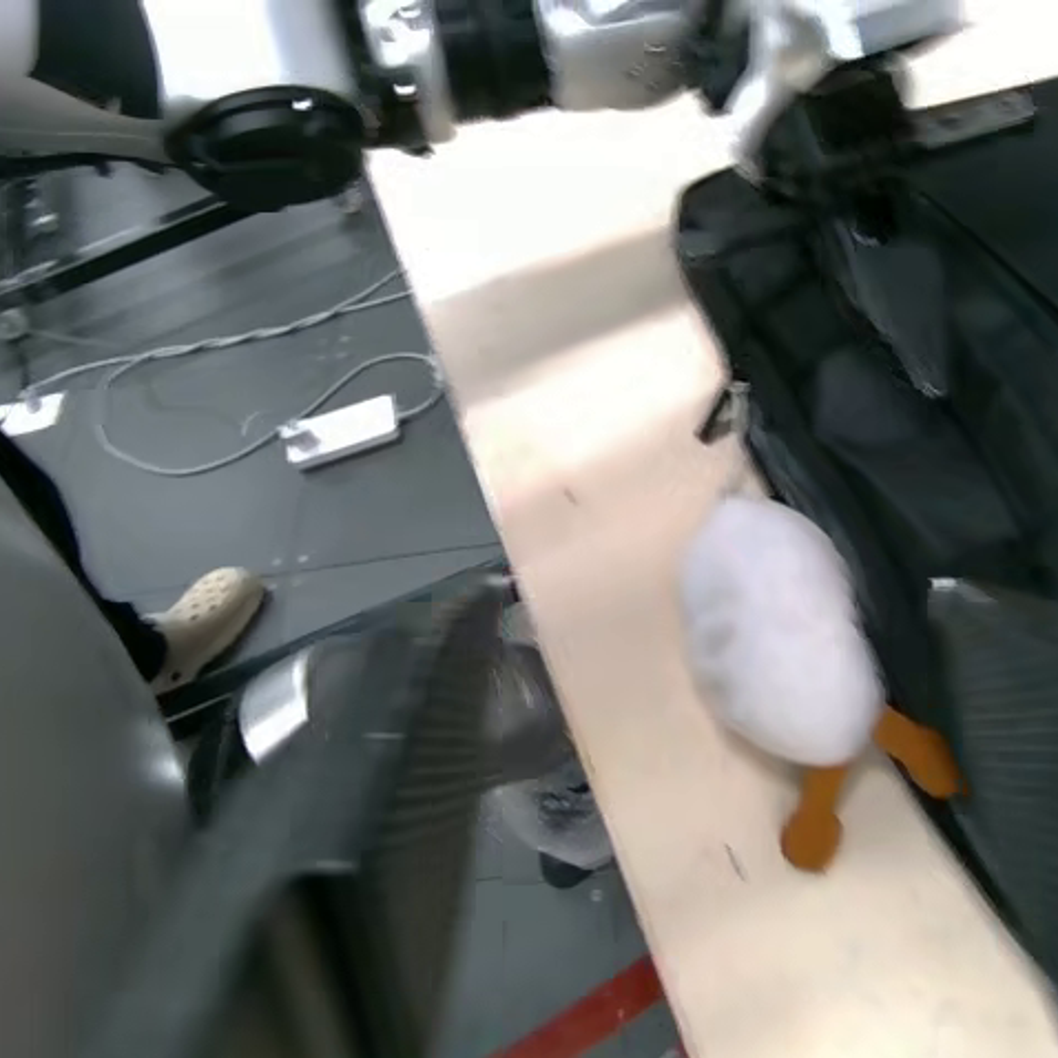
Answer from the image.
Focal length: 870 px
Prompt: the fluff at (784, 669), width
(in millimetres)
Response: Roughly 54 millimetres.

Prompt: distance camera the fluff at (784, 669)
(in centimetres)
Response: It's about 26.1 centimetres away.

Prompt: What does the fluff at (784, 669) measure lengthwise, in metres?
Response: It comes to about 0.092 metres.

